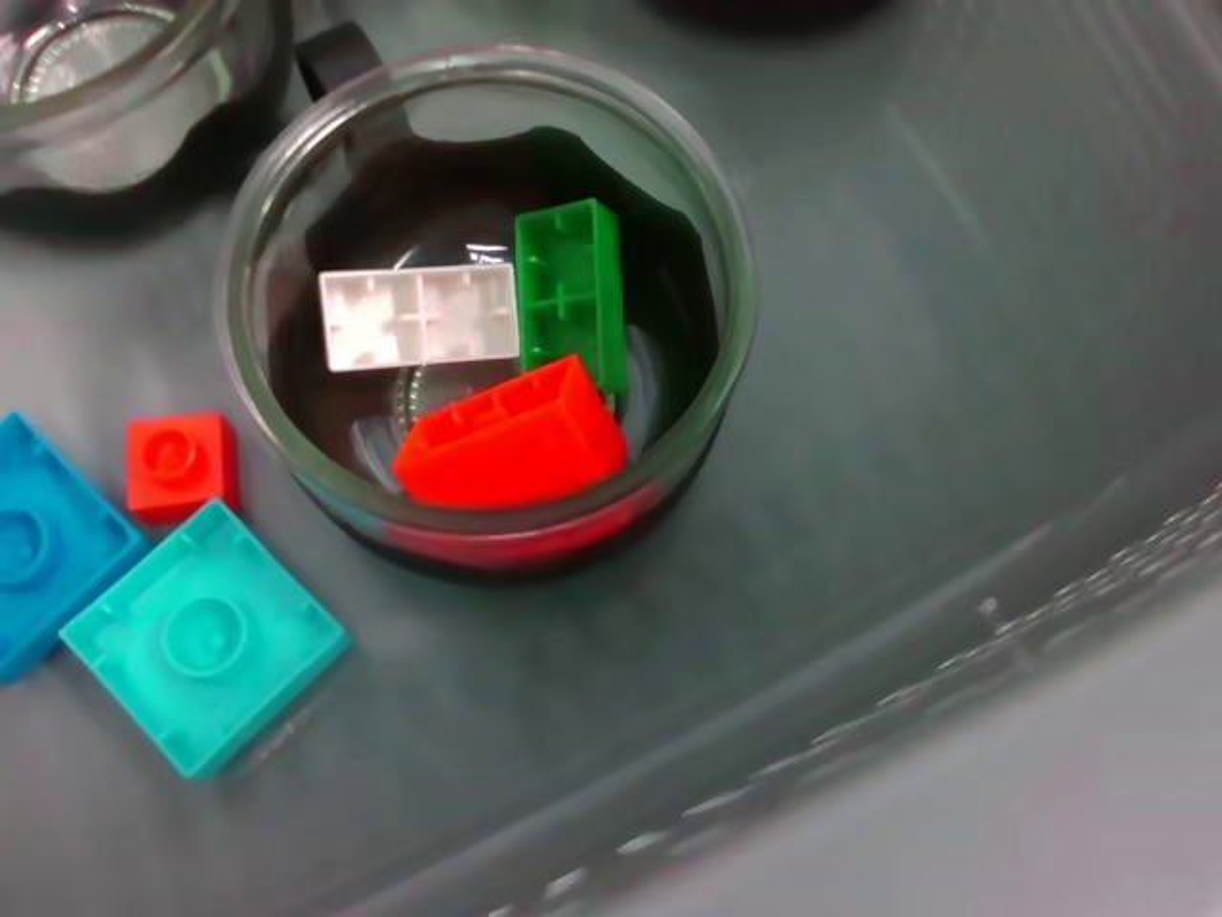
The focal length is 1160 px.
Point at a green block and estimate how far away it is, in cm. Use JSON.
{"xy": [569, 281], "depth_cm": 19.7}
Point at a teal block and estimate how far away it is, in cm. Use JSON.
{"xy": [205, 640], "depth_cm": 18.4}
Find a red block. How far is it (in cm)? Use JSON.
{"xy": [180, 457], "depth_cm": 19.3}
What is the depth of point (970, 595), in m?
0.197
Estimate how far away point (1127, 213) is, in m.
0.217
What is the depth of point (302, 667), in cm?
18.5
